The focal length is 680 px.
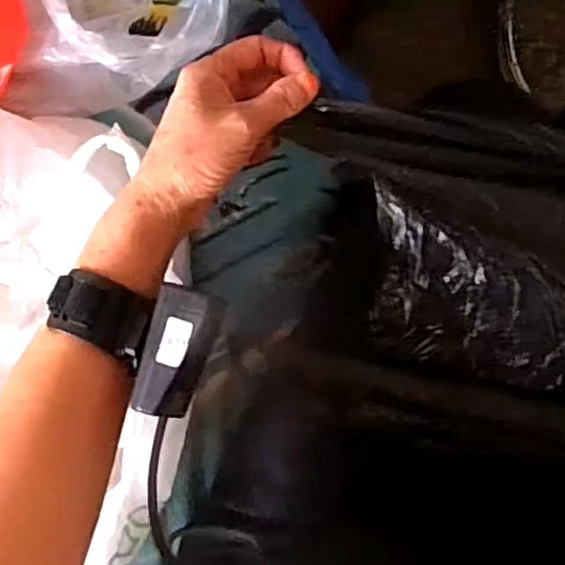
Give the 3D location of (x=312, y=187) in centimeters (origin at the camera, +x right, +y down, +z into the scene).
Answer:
(2.2, -8.1, 56.5)

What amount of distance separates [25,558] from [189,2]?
34.1 centimetres

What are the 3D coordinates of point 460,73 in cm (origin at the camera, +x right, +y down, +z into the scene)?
(26.6, -32.7, 106.0)

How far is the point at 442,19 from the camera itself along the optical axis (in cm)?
103.0

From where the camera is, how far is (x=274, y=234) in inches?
22.16

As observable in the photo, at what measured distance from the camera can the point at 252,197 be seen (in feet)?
1.804

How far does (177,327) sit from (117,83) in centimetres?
21.7

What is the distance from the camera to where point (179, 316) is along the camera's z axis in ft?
1.181

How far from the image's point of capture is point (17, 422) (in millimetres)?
336

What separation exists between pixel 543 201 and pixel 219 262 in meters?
0.243

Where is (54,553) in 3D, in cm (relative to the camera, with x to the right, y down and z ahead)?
(-11.6, 13.3, 34.5)

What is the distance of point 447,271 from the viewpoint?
0.425 m

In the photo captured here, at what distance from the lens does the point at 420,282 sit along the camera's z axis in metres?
0.428

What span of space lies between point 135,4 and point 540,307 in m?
0.350

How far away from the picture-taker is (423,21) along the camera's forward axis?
102.9cm

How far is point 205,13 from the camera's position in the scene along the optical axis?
43.6 centimetres
